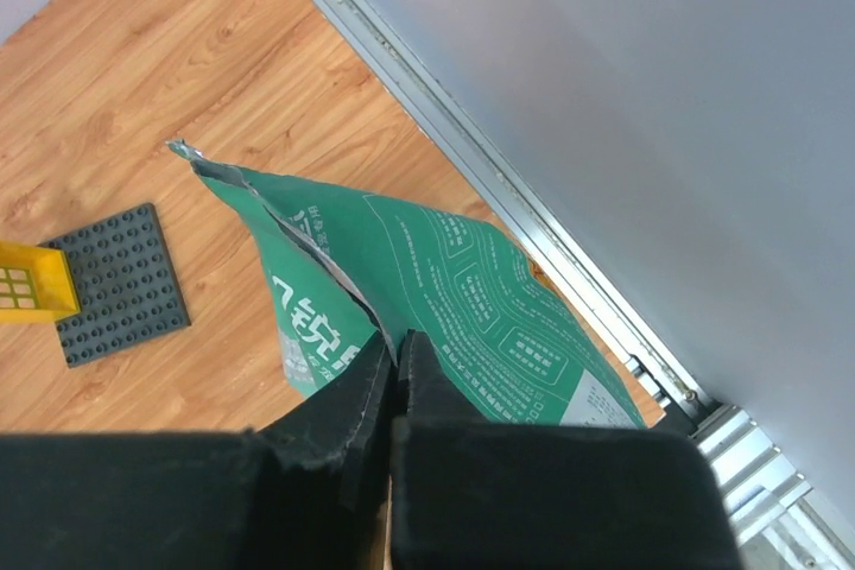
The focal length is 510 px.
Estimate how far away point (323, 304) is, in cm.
15.7
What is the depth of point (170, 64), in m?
0.508
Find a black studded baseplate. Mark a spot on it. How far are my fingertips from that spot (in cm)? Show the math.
Where the fingertips would meet: pixel (392, 343), depth: about 14.9 cm
Black studded baseplate: pixel (133, 308), depth: about 48.9 cm
Ahead = object depth - fingertip depth = 48.9 - 14.9 = 34.0 cm
Right of the fingertips: about -26.4 cm
Down from the fingertips: about 0.7 cm
Straight-line distance = sqrt(ahead^2 + right^2 + down^2) = sqrt(34.0^2 + (-26.4)^2 + 0.7^2) = 43.1 cm
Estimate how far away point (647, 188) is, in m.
0.316
